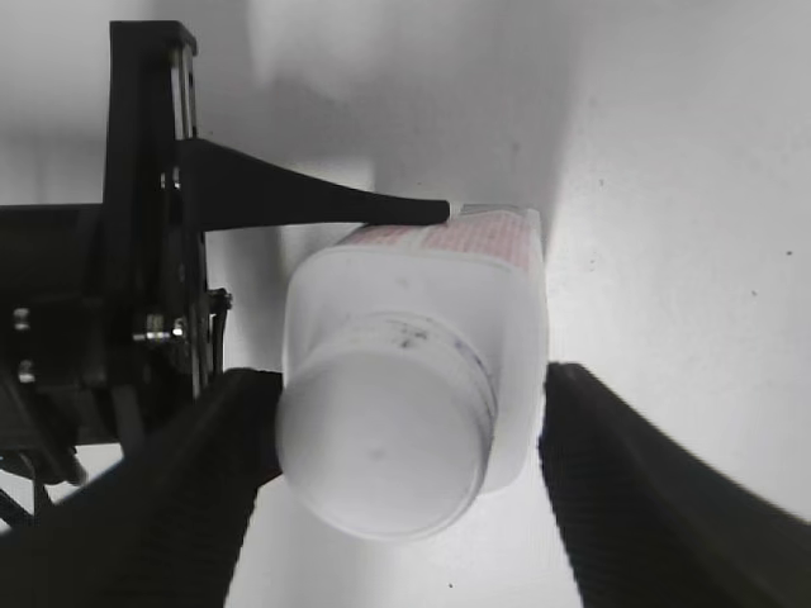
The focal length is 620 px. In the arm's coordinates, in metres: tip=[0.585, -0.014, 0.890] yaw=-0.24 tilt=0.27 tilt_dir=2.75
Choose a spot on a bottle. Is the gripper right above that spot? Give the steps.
Bottle: at (415, 355)
Going straight down, the gripper lands at: (402, 411)
Error right in the image ≈ 0.005 m
Error up in the image ≈ 0.018 m
Image right, in the arm's axes = (cos(yaw), sin(yaw)) = (cos(-0.24), sin(-0.24)) = (0.971, -0.238)
Image up, in the arm's axes = (-sin(yaw), cos(yaw)) = (0.238, 0.971)
Move = error right * image right + error up * image up = 0.005 * (0.971, -0.238) + 0.018 * (0.238, 0.971) = (0.009, 0.016) m
Goal = tip + move = (0.585, -0.014) + (0.009, 0.016) = (0.594, 0.002) m
Distance to move = sqrt(0.009^2 + 0.016^2) = 0.018 m
Lined up (within 0.02 m)? 0.018 < 0.02, so yes
